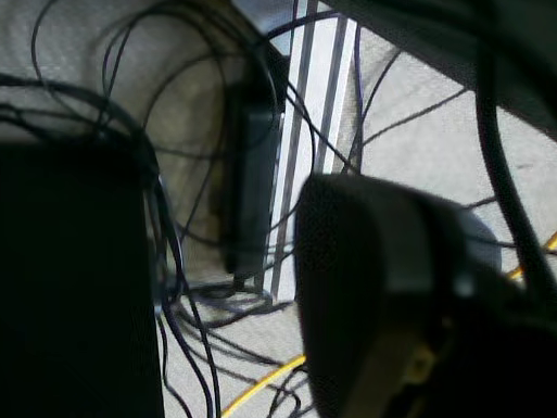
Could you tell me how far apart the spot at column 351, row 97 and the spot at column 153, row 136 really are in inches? 8.6 in
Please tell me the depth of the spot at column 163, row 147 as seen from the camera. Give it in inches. 25.7 in
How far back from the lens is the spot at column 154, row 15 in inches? 23.2 in
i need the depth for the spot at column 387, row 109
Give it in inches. 27.8 in
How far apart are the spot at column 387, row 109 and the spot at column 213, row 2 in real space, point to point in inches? 9.1 in
